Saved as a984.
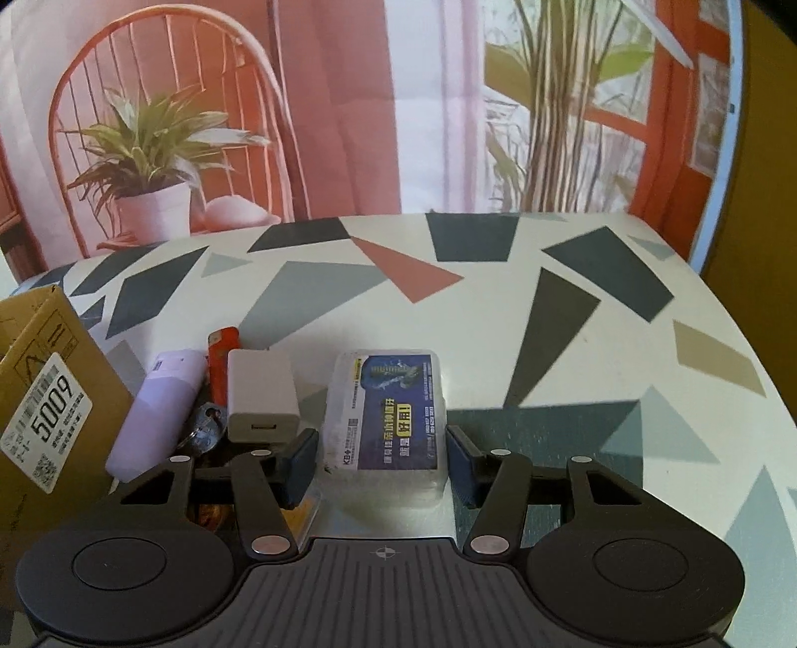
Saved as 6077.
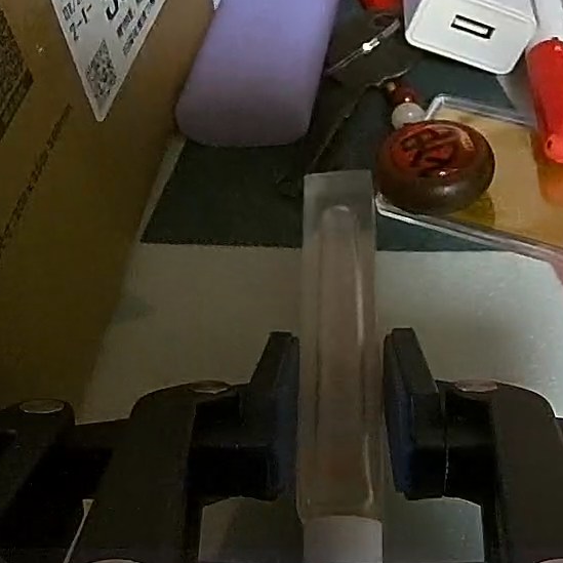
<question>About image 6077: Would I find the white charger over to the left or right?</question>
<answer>right</answer>
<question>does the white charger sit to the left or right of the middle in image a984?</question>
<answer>left</answer>
